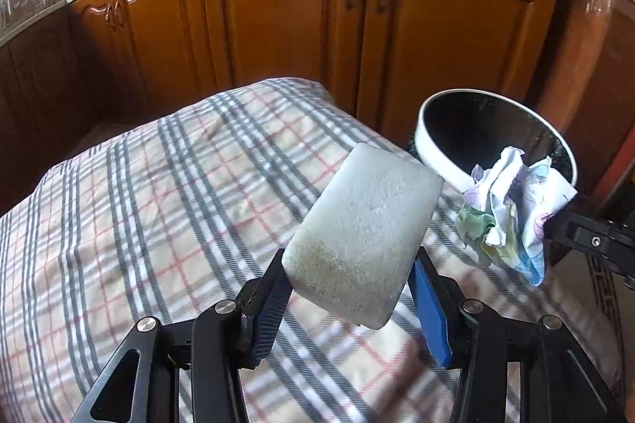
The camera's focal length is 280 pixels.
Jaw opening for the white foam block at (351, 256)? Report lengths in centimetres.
About 4.6 centimetres, judging by the image.
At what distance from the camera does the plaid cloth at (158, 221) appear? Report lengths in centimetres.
I'd estimate 20.3 centimetres.
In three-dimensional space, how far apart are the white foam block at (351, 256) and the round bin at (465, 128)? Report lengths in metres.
Just about 0.337 metres.
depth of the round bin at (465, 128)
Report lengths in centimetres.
Roughly 37.7 centimetres from the viewpoint.
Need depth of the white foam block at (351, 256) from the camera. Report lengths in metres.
That's 0.104 metres.
